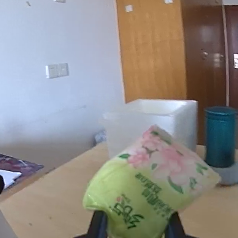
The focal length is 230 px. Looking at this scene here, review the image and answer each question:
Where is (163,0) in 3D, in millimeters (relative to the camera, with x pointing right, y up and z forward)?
(337, 982, 1710)

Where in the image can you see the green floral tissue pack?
(149, 192)

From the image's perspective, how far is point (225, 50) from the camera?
368.0 cm

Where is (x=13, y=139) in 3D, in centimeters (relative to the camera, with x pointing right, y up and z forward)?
(-59.3, -9.7, 120.7)

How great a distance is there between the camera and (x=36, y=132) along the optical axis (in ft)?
4.42

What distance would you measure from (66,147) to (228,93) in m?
3.36

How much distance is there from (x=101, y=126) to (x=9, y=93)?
0.86 m

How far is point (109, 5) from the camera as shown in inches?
73.23

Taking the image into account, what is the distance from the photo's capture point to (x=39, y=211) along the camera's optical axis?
0.45 meters

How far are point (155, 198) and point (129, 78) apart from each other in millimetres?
2003

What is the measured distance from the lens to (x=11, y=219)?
423 mm

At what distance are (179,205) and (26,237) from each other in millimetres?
367

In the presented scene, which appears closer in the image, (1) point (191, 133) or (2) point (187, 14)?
(1) point (191, 133)

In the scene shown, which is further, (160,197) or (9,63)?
(9,63)

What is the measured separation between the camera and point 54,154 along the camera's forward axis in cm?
147.2

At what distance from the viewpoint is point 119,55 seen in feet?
6.68

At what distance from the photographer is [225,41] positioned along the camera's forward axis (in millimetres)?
3694

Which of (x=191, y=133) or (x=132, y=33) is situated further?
(x=132, y=33)
